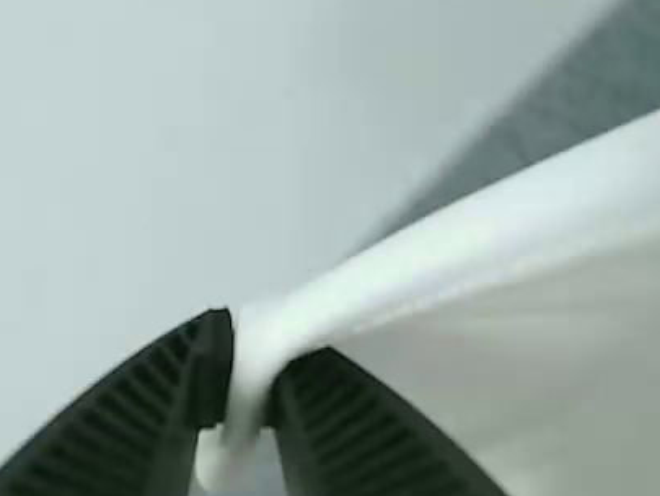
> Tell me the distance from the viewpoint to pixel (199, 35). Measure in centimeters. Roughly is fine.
approx. 38 cm
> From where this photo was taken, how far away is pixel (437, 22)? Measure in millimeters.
approx. 433 mm
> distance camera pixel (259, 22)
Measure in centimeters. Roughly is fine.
approx. 39 cm
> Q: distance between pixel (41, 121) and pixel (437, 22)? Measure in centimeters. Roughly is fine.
approx. 23 cm
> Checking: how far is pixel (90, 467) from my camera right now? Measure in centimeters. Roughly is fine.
approx. 9 cm
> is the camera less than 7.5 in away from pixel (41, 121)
no
